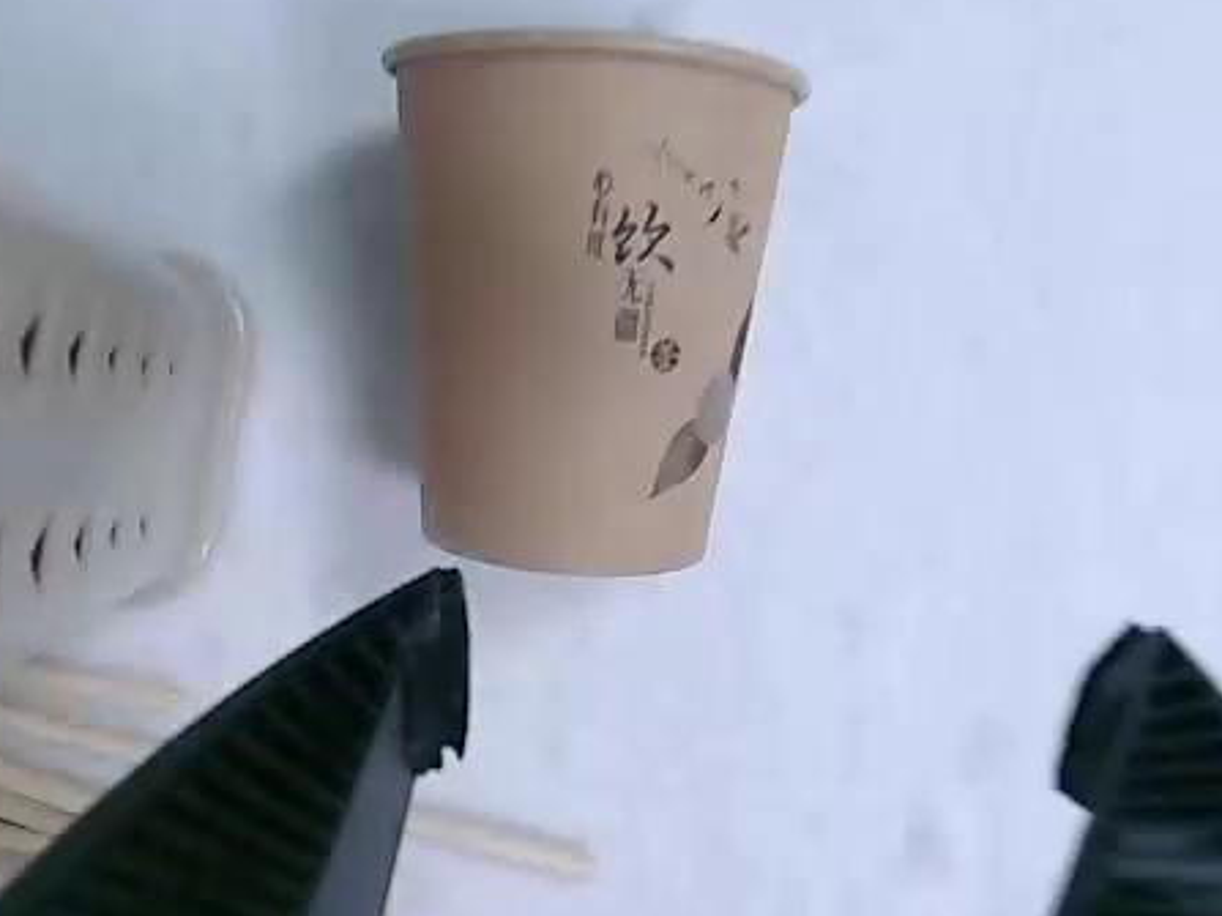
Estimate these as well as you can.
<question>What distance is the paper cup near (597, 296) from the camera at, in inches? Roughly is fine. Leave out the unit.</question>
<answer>8</answer>
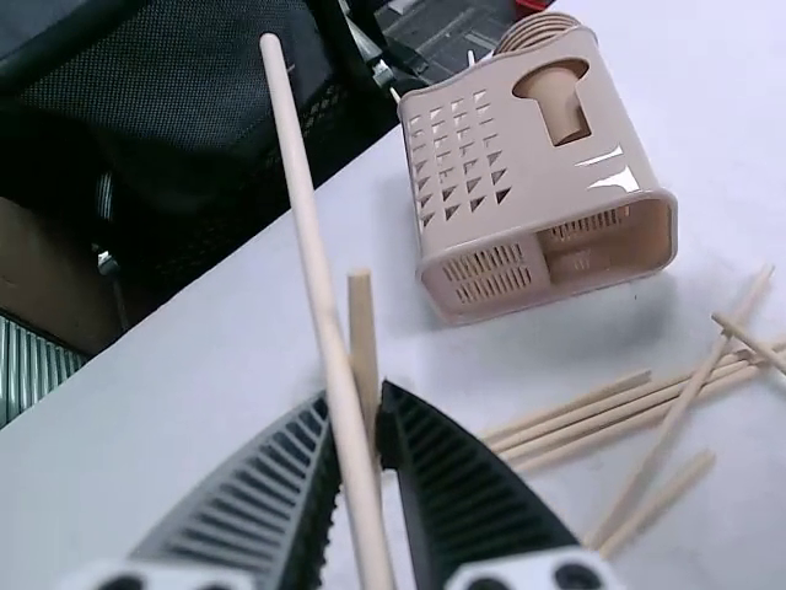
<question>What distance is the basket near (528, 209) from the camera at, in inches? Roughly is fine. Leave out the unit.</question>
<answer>11</answer>
